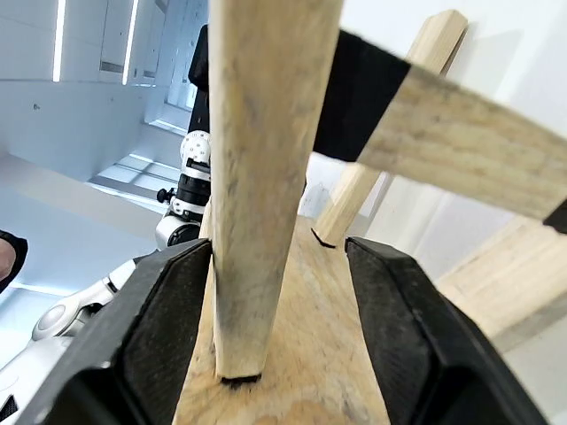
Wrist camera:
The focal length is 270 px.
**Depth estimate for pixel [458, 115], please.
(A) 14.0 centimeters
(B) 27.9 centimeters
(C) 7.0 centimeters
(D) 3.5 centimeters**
C

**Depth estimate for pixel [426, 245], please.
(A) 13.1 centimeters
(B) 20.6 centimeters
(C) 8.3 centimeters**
B

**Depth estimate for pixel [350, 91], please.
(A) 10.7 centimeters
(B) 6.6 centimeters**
B

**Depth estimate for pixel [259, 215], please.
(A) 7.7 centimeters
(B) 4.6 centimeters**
A

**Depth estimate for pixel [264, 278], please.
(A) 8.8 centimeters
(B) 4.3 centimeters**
A

